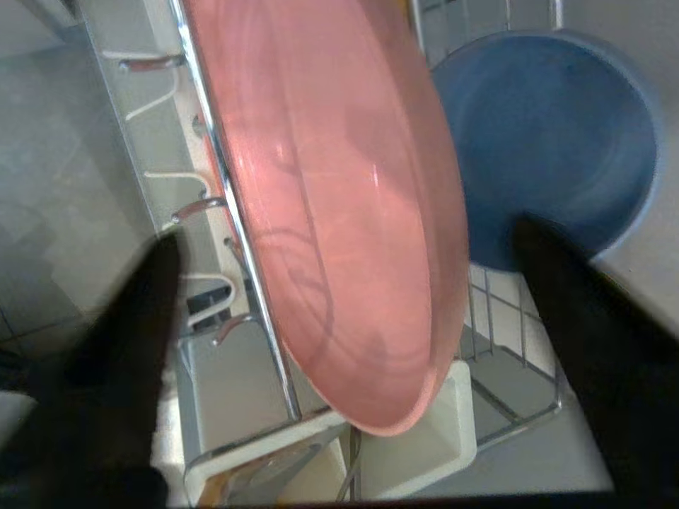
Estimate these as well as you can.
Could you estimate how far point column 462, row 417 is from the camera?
0.273 meters
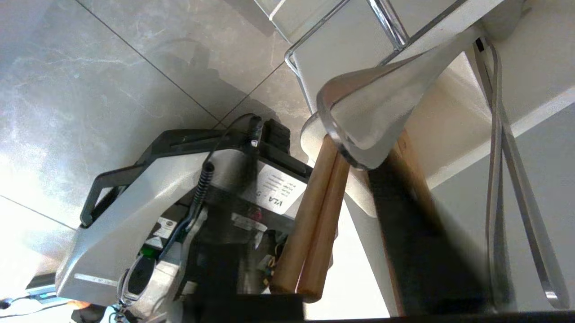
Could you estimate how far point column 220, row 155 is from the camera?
0.535 meters
